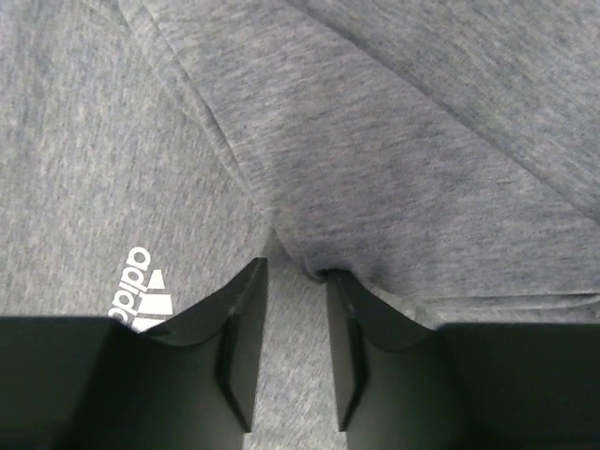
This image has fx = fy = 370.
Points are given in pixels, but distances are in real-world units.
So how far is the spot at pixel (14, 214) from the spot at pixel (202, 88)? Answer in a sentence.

The distance is about 4 inches.

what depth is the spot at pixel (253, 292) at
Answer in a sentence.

Its depth is about 4 inches.

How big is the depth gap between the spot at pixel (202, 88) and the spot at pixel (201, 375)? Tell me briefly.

About 3 inches.

